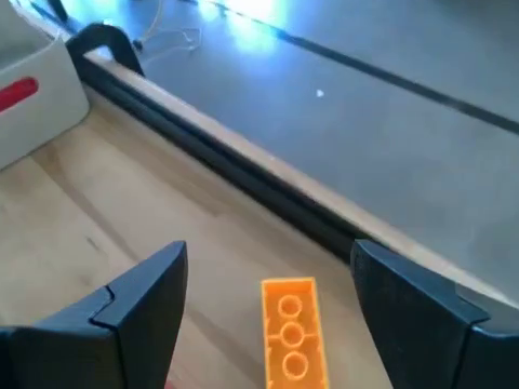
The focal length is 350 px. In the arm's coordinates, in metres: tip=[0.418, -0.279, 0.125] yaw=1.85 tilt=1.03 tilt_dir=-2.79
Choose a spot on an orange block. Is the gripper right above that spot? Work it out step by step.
Orange block: at (290, 331)
Going straight down, the gripper lands at: (280, 350)
Error right in the image ≈ 0.006 m
Error up in the image ≈ 0.010 m
Image right, in the arm's axes = (cos(yaw), sin(yaw)) = (cos(1.85), sin(1.85)) = (-0.276, 0.961)
Image up, in the arm's axes = (-sin(yaw), cos(yaw)) = (-0.961, -0.276)
Move = error right × image right + error up × image up = 0.006 × (-0.276, 0.961) + 0.010 × (-0.961, -0.276) = (-0.011, 0.003) m
Goal = tip + move = (0.418, -0.279) + (-0.011, 0.003) = (0.407, -0.276) m
Length of the move = √((-0.011)² + 0.003²) = 0.011 m
Lined up (within 0.02 m)? 0.011 < 0.02, so yes
